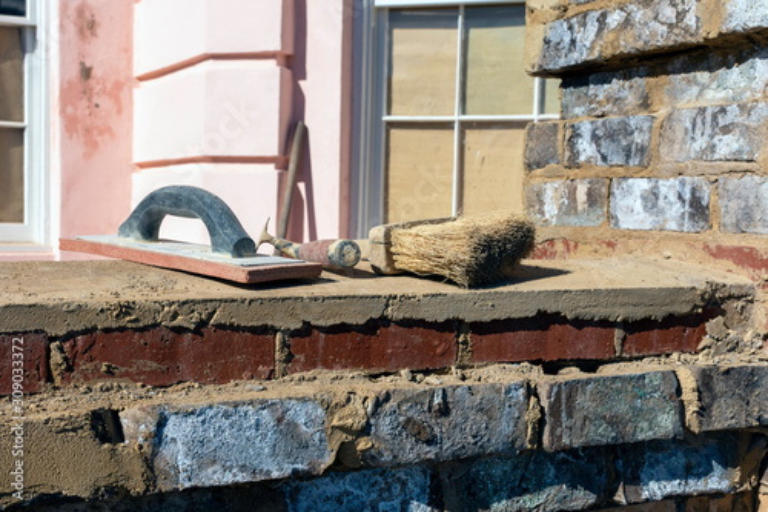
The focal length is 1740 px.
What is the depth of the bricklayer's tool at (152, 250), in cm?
195.2
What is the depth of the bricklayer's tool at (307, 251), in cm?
201.4
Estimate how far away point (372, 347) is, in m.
1.892
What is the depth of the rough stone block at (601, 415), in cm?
192.4
